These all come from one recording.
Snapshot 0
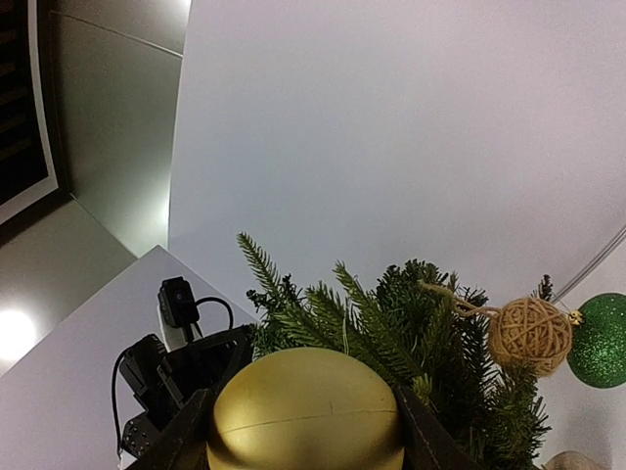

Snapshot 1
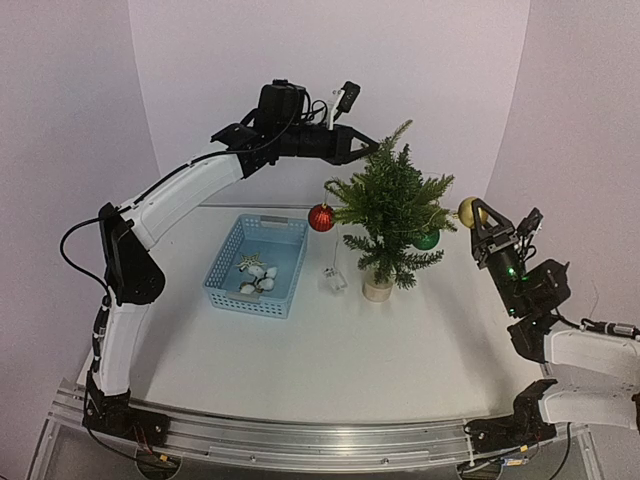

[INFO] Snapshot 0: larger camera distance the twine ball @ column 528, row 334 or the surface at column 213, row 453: twine ball @ column 528, row 334
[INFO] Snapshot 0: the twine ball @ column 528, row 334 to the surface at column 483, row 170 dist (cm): 39.7
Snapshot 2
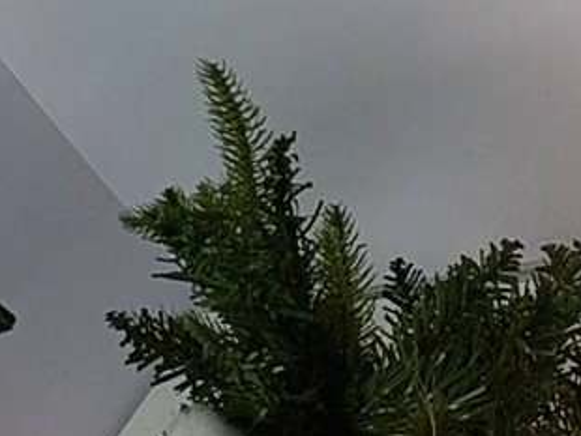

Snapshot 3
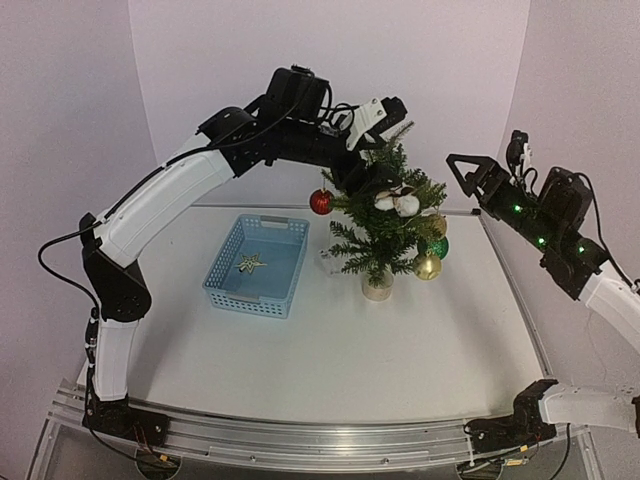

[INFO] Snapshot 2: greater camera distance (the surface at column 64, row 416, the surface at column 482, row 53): surface at column 64, row 416
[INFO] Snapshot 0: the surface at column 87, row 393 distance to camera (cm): 72.3
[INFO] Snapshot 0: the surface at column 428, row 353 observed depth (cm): 18.4
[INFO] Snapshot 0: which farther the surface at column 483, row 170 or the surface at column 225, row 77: surface at column 225, row 77
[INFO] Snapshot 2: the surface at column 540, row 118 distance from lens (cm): 57.8
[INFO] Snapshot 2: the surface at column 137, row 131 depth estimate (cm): 86.6
